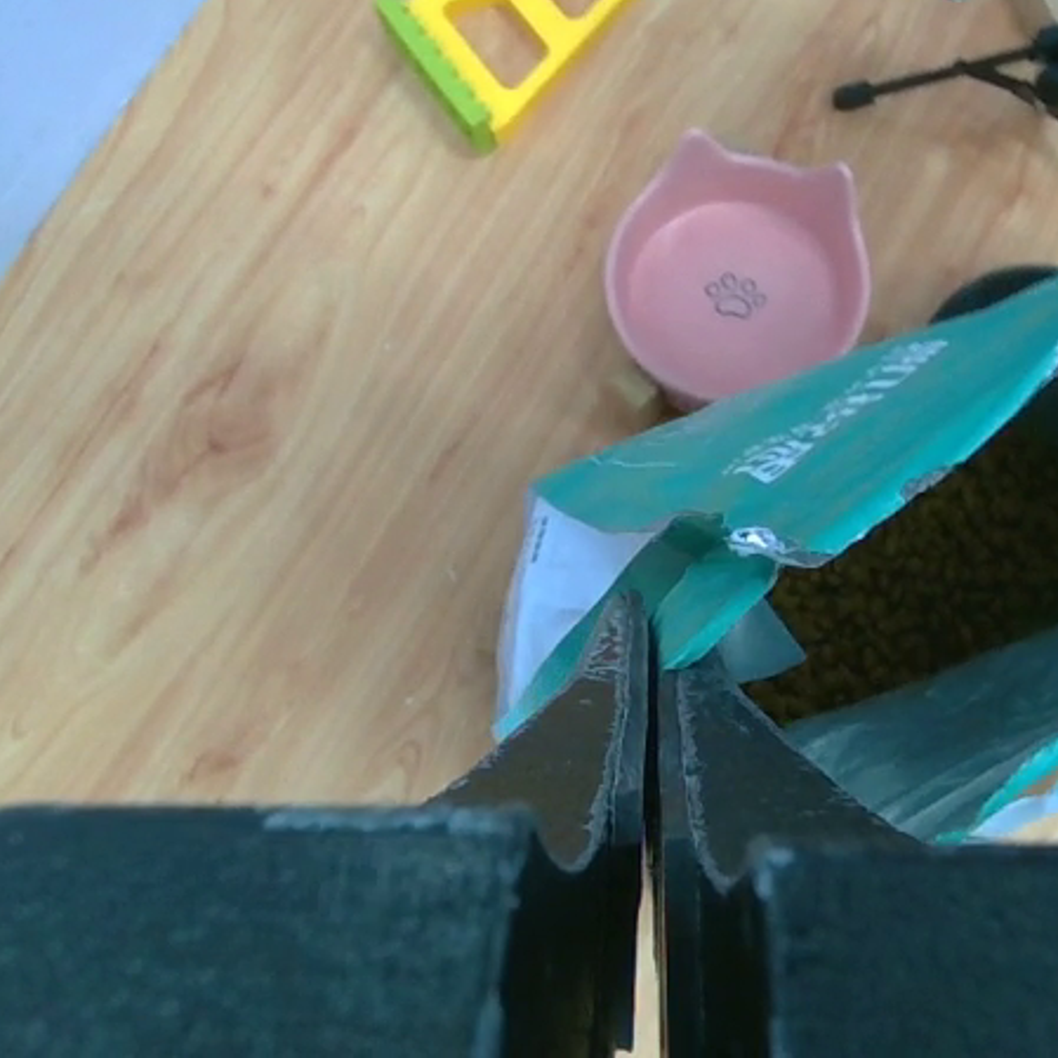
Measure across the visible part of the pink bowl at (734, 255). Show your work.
Actual size ≈ 12.7 cm
Edges: (606, 284), (862, 240)
Size in pixels = sqrt((862 - 606)^2 + (284 - 240)^2) = 260 px
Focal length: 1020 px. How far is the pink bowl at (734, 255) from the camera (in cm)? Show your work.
Depth = focal length * actual size / size in pixels = 1020 * 12.7 / 260 = 49.8 cm
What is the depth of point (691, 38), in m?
0.57
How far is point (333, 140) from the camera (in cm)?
55.9
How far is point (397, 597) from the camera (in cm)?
50.7
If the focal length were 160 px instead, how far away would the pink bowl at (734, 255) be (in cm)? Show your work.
Depth = focal length * actual size / size in pixels = 160 * 12.7 / 260 = 7.8 cm
